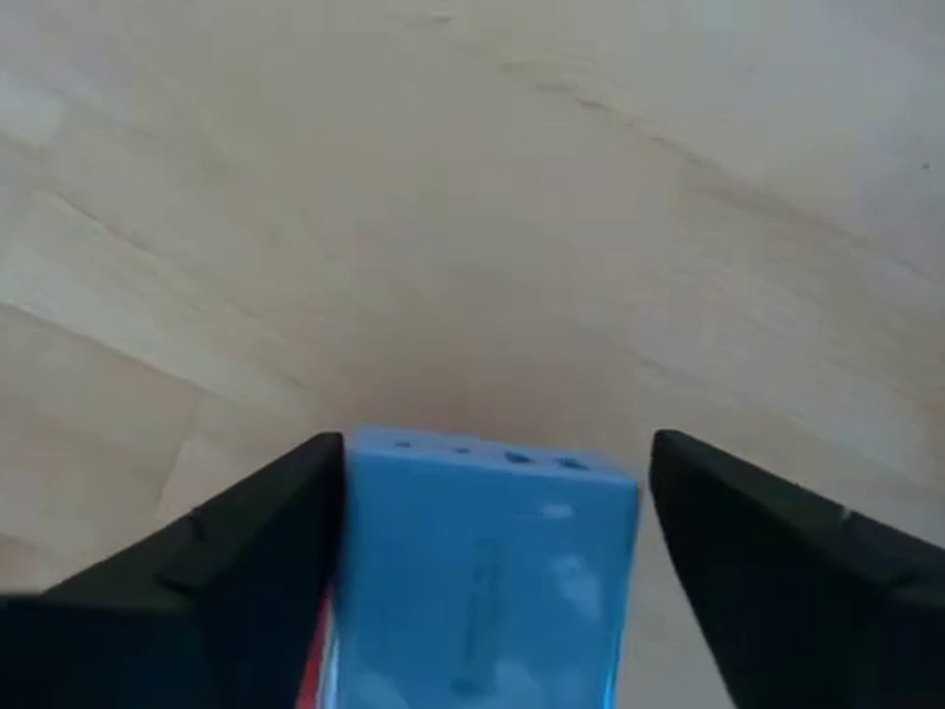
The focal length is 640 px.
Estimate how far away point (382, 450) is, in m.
0.095
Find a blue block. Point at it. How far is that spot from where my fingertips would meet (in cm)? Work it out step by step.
Where the fingertips would meet: at (509, 462), depth ≈ 10.9 cm
Blue block: at (479, 574), depth ≈ 9.5 cm
Forward = object depth - fingertip depth = 9.5 - 10.9 = -1.4 cm
Right of the fingertips ≈ -0.6 cm
Down from the fingertips ≈ 1.4 cm
Distance = sqrt(forward^2 + right^2 + down^2) = sqrt((-1.4)^2 + (-0.6)^2 + 1.4^2) = 2.1 cm
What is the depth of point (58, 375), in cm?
14.1
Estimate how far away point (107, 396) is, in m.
0.142
